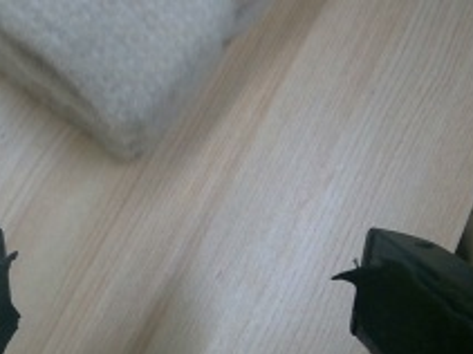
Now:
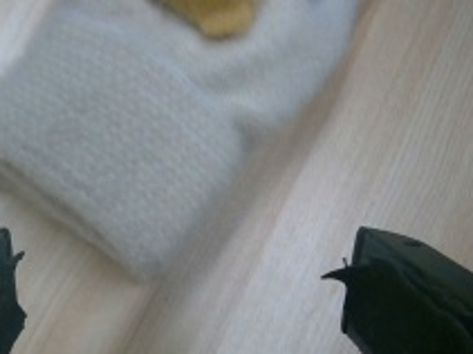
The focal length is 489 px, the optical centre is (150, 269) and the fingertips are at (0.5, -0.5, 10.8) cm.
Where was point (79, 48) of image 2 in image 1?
out of view
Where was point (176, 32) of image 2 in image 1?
out of view
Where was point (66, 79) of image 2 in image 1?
out of view
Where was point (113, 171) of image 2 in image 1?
[88, 11]
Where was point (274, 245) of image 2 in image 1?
[267, 130]
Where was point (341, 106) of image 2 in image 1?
out of view
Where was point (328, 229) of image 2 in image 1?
[324, 117]
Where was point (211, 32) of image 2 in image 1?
out of view
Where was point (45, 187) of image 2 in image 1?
[14, 31]
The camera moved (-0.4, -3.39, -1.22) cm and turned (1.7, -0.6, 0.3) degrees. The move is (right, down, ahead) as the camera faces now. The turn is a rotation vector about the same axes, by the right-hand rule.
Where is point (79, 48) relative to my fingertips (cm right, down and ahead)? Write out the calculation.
Same point in image 1: out of view, so can't triangulate
Depth by eye ~ 14.0 cm
Right of the camera = (x - centre x) * depth / focal length = (79 - 150) * 14.0 / 489 = -2.0 cm
Down from the camera = (y - centre y) * depth / focal length = (48 - 269) * 14.0 / 489 = -6.3 cm
From the fingertips = (right, down, depth) - fingertips = (-2.0, -6.3, 14.0) - (0.5, -0.5, 10.8) = (-2.5, -5.8, 3.2) cm
Is that point where the fingertips would close? no
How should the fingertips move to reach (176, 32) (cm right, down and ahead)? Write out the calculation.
Same point in image 1: out of view, so can't triangulate
Depth by eye ~ 14.0 cm
Right of the camera = (x - centre x) * depth / focal length = (176 - 150) * 14.0 / 489 = 0.7 cm
Down from the camera = (y - centre y) * depth / focal length = (32 - 269) * 14.0 / 489 = -6.8 cm
From the fingertips = (right, down, depth) - fingertips = (0.7, -6.8, 14.0) - (0.5, -0.5, 10.8) = (0.2, -6.3, 3.2) cm
Is that point where the fingertips would close? no
